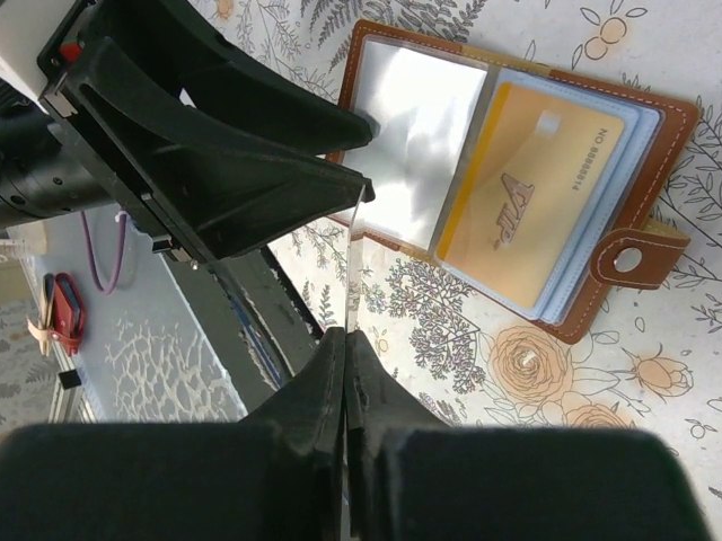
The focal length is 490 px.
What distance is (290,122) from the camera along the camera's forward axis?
235 millimetres

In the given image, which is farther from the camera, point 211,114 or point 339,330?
point 211,114

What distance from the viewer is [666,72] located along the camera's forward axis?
0.596ft

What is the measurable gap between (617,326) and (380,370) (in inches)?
5.73

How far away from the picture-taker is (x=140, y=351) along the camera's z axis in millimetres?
547

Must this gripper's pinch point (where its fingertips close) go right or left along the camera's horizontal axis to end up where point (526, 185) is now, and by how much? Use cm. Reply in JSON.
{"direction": "right", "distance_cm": 7.5}

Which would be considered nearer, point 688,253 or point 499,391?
point 688,253

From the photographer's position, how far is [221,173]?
0.660ft

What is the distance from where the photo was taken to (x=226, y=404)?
431 millimetres

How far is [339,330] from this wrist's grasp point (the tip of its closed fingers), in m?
0.014

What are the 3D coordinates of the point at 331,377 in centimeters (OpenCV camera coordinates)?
(-0.6, 2.2, 9.9)

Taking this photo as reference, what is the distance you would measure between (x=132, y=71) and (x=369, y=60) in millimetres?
112

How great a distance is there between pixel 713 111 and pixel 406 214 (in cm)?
13.2

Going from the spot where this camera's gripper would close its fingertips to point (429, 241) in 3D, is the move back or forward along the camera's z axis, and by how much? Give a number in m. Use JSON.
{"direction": "forward", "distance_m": 0.098}

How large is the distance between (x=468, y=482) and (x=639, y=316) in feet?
0.655

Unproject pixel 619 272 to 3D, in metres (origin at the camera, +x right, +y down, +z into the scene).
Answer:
(0.090, 0.001, 0.172)

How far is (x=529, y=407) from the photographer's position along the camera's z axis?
23.8cm

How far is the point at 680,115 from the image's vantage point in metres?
0.176

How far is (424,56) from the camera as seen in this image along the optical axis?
0.222 m

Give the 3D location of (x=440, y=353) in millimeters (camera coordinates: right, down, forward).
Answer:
(44, 46, 270)

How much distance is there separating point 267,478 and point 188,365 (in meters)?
0.471

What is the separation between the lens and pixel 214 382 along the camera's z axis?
438mm

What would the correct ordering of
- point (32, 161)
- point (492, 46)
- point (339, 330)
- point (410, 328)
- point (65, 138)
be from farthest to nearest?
point (410, 328) → point (492, 46) → point (32, 161) → point (65, 138) → point (339, 330)

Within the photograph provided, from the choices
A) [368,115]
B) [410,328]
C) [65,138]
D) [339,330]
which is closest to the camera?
[339,330]

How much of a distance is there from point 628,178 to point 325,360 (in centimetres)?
14.5

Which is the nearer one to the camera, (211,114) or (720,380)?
(720,380)

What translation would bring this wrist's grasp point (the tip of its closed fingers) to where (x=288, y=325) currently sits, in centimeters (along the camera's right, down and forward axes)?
(-5.0, 2.0, 21.0)
